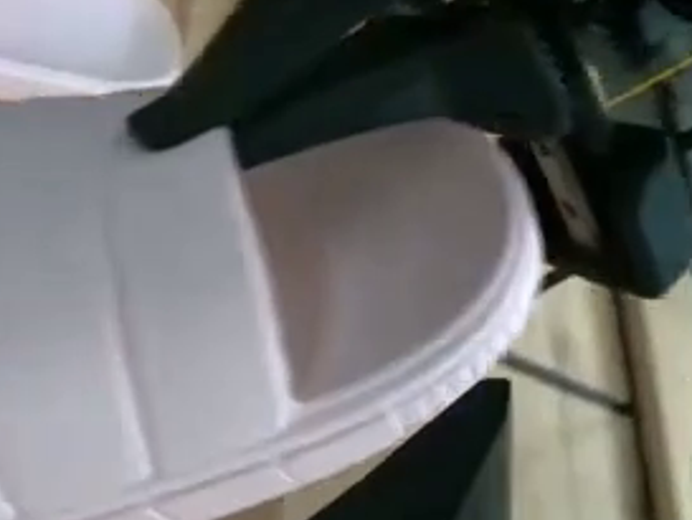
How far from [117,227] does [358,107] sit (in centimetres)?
5.2

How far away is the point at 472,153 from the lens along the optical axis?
7.00 inches

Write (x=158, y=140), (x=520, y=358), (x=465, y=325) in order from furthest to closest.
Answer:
(x=520, y=358)
(x=158, y=140)
(x=465, y=325)

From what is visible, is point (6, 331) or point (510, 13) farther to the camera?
point (510, 13)

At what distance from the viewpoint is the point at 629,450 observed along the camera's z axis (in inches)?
24.29

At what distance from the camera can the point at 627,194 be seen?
0.647 feet

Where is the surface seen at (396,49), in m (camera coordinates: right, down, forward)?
(0.011, -0.044, 0.174)

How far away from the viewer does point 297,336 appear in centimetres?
15.9

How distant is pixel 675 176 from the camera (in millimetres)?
203

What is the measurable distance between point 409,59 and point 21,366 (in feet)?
0.30

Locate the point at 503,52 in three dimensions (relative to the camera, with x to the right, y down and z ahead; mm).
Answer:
(34, -46, 177)

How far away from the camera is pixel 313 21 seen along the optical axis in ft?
0.54

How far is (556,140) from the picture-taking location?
192 mm

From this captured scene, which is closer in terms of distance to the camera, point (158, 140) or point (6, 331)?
point (6, 331)

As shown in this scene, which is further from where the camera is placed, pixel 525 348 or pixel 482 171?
pixel 525 348

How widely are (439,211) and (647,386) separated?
0.28 m

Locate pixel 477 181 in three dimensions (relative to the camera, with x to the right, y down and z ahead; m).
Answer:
(0.028, -0.017, 0.172)

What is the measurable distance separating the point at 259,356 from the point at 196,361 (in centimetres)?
1.0

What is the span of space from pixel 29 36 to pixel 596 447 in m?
0.44

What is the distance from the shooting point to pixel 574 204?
208 millimetres

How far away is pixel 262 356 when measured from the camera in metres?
0.15

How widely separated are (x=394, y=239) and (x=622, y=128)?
0.07m

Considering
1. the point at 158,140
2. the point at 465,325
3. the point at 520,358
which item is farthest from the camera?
the point at 520,358
